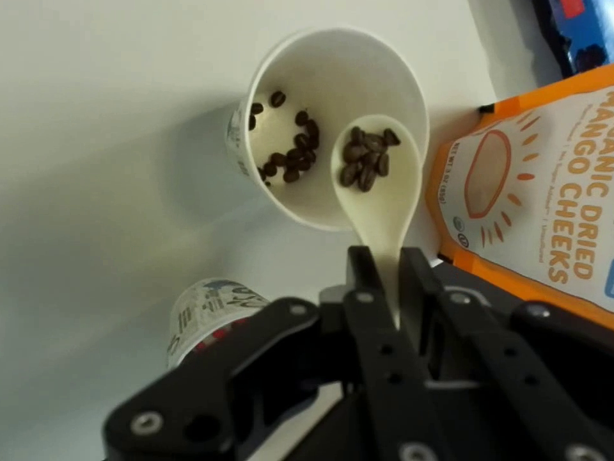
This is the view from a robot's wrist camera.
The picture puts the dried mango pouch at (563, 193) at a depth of 25 cm.
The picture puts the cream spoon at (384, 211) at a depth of 18 cm.
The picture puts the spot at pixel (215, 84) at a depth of 29 cm.
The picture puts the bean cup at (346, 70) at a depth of 24 cm.
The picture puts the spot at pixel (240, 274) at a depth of 32 cm.
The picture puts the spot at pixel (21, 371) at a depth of 28 cm.
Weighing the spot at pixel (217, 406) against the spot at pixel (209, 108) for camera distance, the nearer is the spot at pixel (217, 406).
